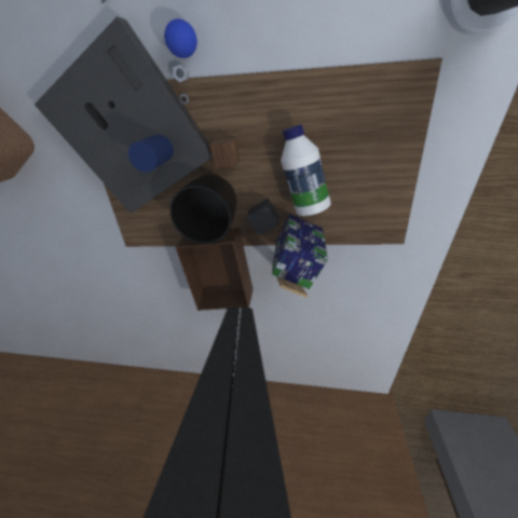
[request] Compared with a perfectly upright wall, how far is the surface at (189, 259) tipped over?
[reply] 2°.
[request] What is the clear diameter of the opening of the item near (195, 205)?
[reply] 9.3 cm.
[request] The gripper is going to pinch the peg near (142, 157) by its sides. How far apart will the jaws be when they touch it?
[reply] 4.1 cm.
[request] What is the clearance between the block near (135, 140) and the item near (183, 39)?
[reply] 3.4 cm.
